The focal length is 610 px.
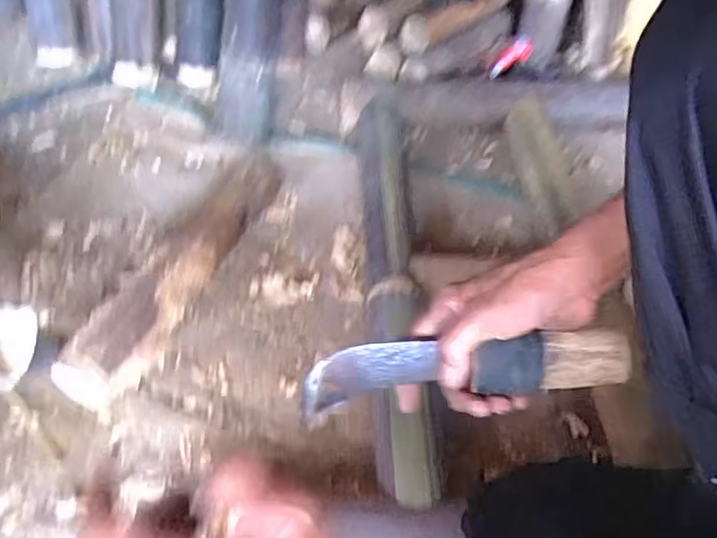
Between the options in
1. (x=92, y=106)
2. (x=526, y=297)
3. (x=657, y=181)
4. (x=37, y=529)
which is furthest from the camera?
(x=92, y=106)

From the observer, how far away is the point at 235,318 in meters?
0.69

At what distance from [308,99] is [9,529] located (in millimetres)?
721

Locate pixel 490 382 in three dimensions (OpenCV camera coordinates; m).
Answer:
(0.093, 0.081, 0.431)

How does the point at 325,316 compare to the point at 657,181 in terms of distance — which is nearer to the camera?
the point at 657,181

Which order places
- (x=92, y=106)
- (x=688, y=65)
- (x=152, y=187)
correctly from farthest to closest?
(x=92, y=106), (x=152, y=187), (x=688, y=65)

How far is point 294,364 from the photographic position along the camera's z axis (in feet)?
2.12

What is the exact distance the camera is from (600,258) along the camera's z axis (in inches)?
15.76

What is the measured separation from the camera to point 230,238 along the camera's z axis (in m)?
0.69

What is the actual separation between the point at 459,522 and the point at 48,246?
559 millimetres

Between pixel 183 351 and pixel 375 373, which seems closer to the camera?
pixel 375 373

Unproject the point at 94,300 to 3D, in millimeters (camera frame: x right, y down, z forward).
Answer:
(-297, 35, 682)

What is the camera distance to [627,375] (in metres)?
0.44

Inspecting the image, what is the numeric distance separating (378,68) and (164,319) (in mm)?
607

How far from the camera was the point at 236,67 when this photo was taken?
0.78 meters

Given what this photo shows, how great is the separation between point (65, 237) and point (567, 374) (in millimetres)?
596

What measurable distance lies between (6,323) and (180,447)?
0.629ft

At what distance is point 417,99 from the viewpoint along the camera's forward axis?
882 millimetres

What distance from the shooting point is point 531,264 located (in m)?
0.41

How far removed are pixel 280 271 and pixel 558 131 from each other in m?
0.47

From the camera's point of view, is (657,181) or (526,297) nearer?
(657,181)

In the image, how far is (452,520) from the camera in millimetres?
483

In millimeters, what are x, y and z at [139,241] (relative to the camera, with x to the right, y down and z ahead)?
(-261, -33, 722)
